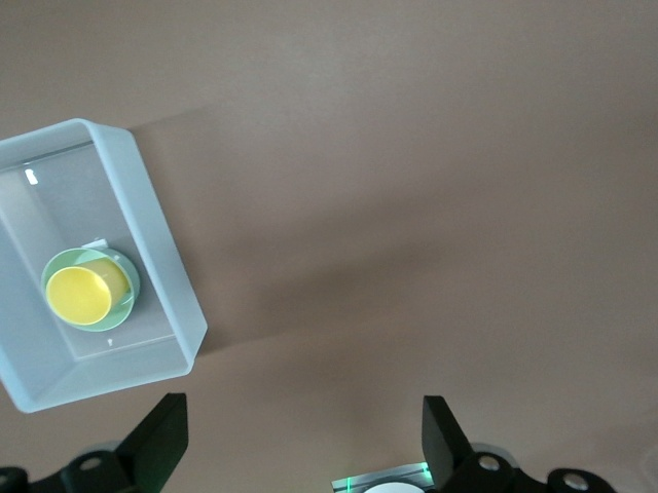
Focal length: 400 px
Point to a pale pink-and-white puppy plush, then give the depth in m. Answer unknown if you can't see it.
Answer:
unknown
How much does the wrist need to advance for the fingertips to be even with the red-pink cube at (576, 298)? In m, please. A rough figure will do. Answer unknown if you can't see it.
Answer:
unknown
